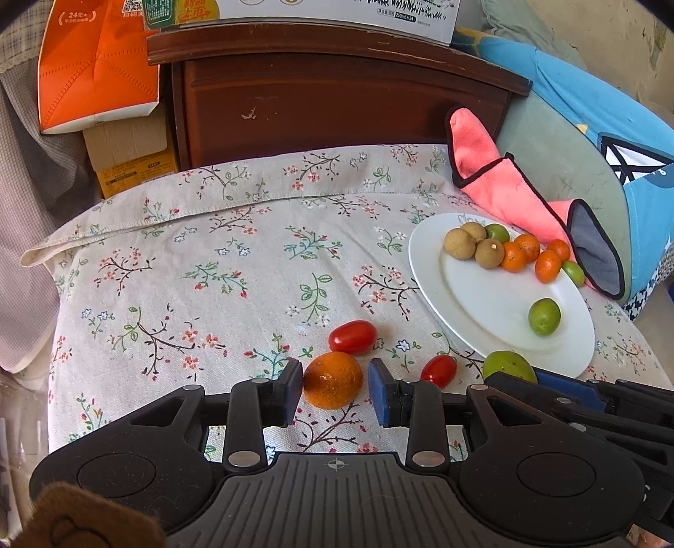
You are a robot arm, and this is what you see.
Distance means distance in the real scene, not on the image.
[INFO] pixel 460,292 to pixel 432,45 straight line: 27cm.
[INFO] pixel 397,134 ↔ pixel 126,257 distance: 33cm.
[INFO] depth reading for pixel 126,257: 23cm.
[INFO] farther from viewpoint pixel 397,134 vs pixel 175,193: Pixel 397,134.
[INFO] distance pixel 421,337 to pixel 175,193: 25cm.
